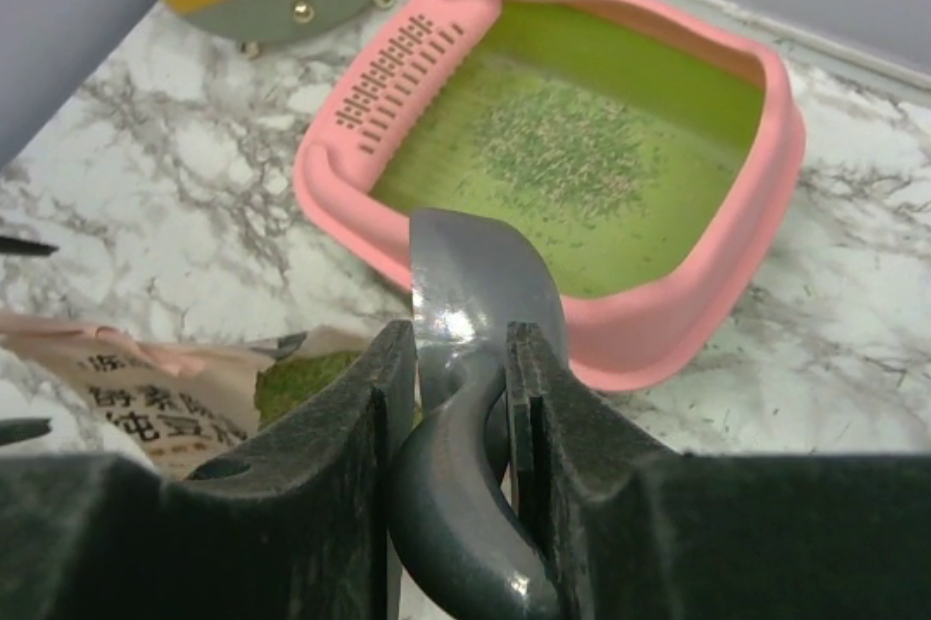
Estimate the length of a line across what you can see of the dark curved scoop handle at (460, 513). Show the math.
Real size ≈ 1.7 cm
Edge pixels: (391, 532), (507, 501)
Apparent size = sqrt((507 - 391)^2 + (532 - 501)^2) = 120 px
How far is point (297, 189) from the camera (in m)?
0.549
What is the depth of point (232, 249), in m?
0.636
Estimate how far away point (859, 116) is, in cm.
59.1
